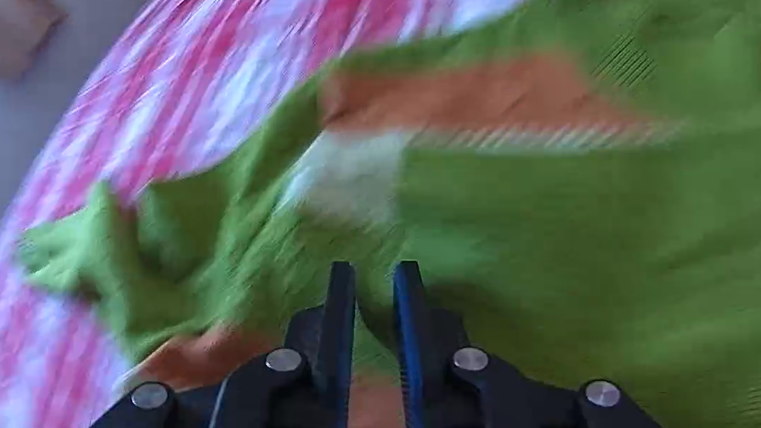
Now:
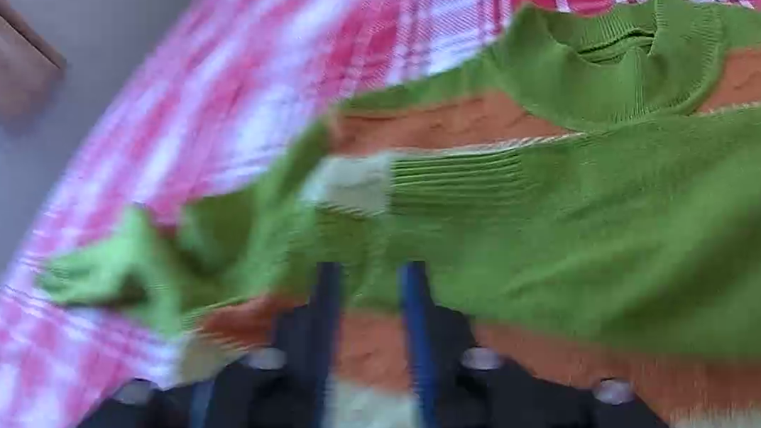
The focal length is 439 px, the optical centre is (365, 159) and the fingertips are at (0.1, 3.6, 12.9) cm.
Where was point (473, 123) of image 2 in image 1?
[519, 99]
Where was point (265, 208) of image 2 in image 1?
[240, 198]
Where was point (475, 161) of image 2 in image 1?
[522, 159]
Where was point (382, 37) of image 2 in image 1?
out of view
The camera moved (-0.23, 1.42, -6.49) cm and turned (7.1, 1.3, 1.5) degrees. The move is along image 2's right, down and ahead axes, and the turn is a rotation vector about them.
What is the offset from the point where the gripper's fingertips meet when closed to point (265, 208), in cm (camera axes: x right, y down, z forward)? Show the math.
Match in image 1: (240, 198)
Lens distortion: small
Without the rotation = (240, 198) rotated by (-7.1, -1.3, -1.5) degrees = (228, 258)
Disparity in y = 258 - 208 = 50 px
Pixels from centre = 258 - 159 = 99 px
Depth = (focal length · move down - pixels from centre · move ahead) / disparity = (439 · 1.42 - 99 · (-6.49)) / 50 = (623.38 - (-642.51)) / 50 = 1265.89 / 50 = 25.3 cm
Right of the camera = (x - centre x) · depth / focal length = (265 - 365) · 25.3 / 439 = -5.8 cm
Down from the camera = (y - centre y) · depth / focal length = (208 - 159) · 25.3 / 439 = 2.8 cm
From the fingertips = (right, down, depth) - fingertips = (-5.8, 2.8, 25.3) - (0.1, 3.6, 12.9) = (-5.9, -0.8, 12.4) cm
Between the fingers? no
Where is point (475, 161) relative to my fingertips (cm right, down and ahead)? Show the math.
Match in image 1: (522, 159)
Lens distortion: small
Without the rotation = (522, 159) rotated by (-7.1, -1.3, -1.5) degrees = (513, 209)
Disparity in y = 209 - 161 = 48 px
Pixels from centre = 209 - 159 = 50 px
Depth = (focal length · move down - pixels from centre · move ahead) / disparity = (439 · 1.42 - 50 · (-6.49)) / 48 = (623.38 - (-324.5)) / 48 = 947.88 / 48 = 19.7 cm
Right of the camera = (x - centre x) · depth / focal length = (475 - 365) · 19.7 / 439 = 4.9 cm
Down from the camera = (y - centre y) · depth / focal length = (161 - 159) · 19.7 / 439 = 0.1 cm
From the fingertips = (right, down, depth) - fingertips = (4.9, 0.1, 19.7) - (0.1, 3.6, 12.9) = (4.8, -3.5, 6.8) cm
Between the fingers? no
